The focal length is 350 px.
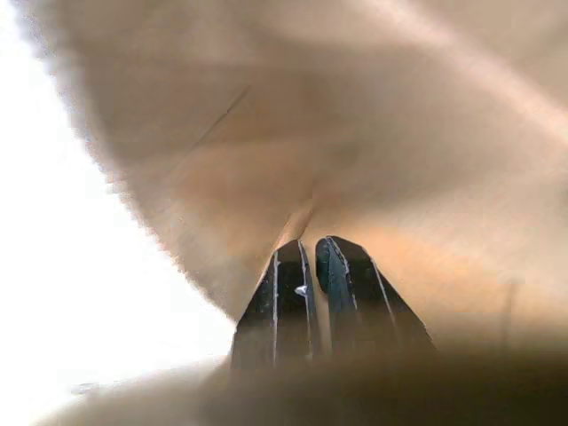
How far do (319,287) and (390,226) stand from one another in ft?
0.131

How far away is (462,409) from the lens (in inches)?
2.39

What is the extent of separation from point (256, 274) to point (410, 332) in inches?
1.62

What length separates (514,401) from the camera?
0.058 meters

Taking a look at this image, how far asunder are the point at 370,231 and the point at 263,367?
0.212 feet

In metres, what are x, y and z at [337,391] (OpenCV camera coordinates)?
(0.010, 0.030, 0.058)

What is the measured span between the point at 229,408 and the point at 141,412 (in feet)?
0.193

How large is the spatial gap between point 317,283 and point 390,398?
0.130 feet

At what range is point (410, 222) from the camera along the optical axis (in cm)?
11.7

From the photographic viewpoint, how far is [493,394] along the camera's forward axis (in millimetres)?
59

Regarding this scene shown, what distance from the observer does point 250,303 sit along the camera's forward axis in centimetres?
7.4

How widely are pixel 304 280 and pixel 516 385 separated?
4.4cm

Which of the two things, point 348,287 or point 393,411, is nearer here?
point 393,411

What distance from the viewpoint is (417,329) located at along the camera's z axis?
7.0 cm

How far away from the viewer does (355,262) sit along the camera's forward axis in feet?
0.264

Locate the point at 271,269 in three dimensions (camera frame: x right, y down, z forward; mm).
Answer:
(-2, 13, 82)

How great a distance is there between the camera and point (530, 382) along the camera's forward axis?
0.067m

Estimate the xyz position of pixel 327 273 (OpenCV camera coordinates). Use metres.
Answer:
(0.012, 0.016, 0.089)

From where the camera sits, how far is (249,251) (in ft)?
0.319
